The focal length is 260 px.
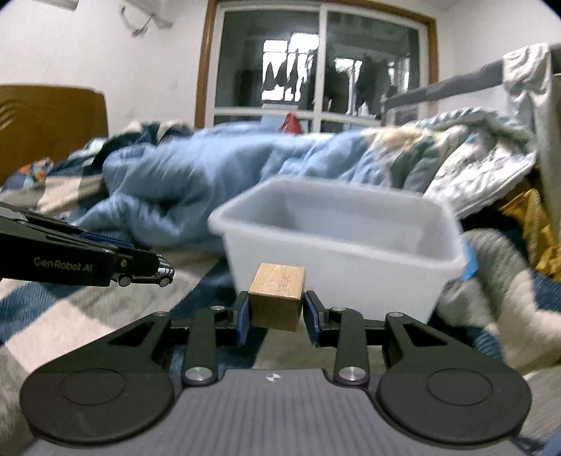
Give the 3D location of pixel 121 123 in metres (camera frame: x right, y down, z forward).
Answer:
(-1.368, -0.995, 1.873)

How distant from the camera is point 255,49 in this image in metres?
2.081

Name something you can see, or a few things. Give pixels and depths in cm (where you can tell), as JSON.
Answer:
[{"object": "wooden headboard", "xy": [46, 122]}, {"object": "container", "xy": [336, 274], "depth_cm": 24.0}, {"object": "wooden cube", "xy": [276, 296], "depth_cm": 12.4}, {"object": "car", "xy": [147, 275]}]

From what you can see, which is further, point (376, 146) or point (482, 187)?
point (376, 146)

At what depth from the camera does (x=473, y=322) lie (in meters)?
0.213

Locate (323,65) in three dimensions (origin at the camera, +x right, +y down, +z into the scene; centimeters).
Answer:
(43.5, -161.1, 207.6)

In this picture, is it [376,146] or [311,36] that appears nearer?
[376,146]

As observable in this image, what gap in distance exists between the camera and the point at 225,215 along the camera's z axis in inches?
11.81

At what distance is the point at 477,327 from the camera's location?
0.204 m

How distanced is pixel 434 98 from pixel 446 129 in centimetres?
51.9

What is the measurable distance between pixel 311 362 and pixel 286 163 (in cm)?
32.1

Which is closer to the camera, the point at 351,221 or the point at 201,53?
the point at 351,221

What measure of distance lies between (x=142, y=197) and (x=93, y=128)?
151.8 cm

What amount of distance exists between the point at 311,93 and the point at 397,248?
92.79 inches

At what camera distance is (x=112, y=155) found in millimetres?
612

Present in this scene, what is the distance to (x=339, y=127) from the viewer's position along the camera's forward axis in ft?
7.692

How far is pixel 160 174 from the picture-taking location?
42.2 centimetres

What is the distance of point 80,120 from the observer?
1.242 meters
